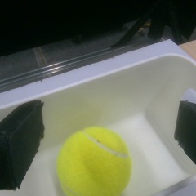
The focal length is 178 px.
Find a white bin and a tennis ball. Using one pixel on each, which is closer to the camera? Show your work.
White bin: pixel (132, 77), depth ~ 16.7 cm
Tennis ball: pixel (94, 161), depth ~ 13.8 cm
Depths: 13.8 < 16.7
Answer: tennis ball
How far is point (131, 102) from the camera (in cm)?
19.8
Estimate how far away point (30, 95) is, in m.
0.254
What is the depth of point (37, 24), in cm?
105.2
